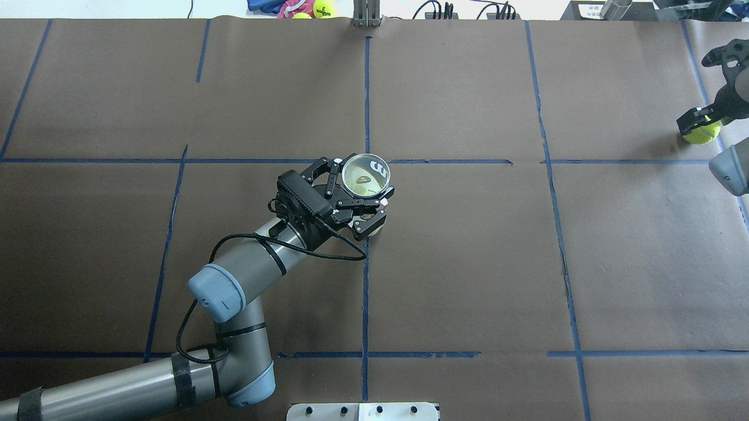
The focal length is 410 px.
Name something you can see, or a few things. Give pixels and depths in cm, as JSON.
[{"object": "pink cloth", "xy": [308, 7], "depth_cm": 114.6}, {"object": "silver metal cup", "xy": [612, 10], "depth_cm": 107.5}, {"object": "yellow tennis ball on desk", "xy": [322, 9], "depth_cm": 112.3}, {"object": "blue cloth", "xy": [274, 6], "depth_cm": 116.8}, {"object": "aluminium frame post", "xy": [366, 14], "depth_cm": 99.4}]
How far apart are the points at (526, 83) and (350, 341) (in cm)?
71.4
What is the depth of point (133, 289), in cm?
79.2
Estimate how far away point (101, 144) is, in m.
0.902
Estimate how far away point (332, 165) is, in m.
0.663
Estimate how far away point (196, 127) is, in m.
0.928
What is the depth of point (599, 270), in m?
0.818
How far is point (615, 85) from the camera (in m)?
0.977
